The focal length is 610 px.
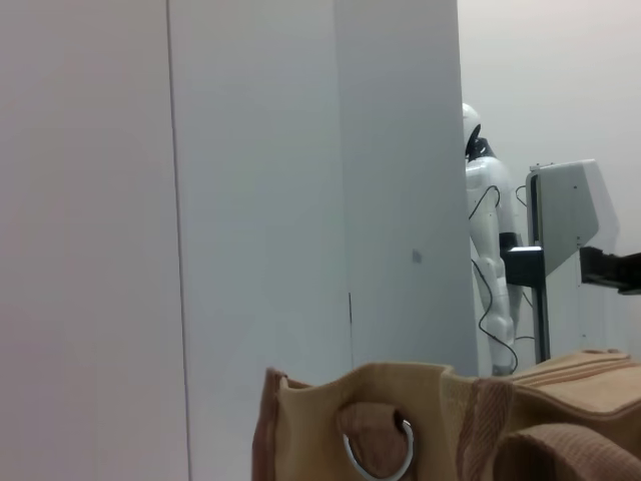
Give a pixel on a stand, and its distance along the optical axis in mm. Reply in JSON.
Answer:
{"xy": [566, 214], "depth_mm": 2120}

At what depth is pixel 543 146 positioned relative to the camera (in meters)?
3.086

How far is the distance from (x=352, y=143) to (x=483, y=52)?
2694 millimetres

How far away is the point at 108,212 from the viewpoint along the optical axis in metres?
0.553

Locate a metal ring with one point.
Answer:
[380, 454]

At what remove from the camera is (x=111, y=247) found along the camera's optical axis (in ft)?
1.811

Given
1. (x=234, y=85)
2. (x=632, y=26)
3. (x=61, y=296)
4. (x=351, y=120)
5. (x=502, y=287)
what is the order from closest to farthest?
(x=61, y=296), (x=234, y=85), (x=351, y=120), (x=502, y=287), (x=632, y=26)

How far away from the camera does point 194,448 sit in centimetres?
63.1

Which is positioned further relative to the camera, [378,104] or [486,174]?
[486,174]

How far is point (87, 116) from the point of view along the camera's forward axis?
0.542m

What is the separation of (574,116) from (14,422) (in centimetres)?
304.9

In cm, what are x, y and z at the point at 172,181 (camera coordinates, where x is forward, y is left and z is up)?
(62.9, 14.5, 6.3)

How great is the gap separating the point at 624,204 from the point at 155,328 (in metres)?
2.741

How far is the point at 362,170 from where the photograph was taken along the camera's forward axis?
0.984 meters

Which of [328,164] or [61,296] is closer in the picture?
[61,296]

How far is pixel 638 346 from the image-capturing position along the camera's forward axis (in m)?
2.446

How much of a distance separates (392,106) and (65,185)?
0.677m

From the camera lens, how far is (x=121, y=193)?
1.861 feet

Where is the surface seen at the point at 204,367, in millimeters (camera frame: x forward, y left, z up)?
(646, 115, -131)
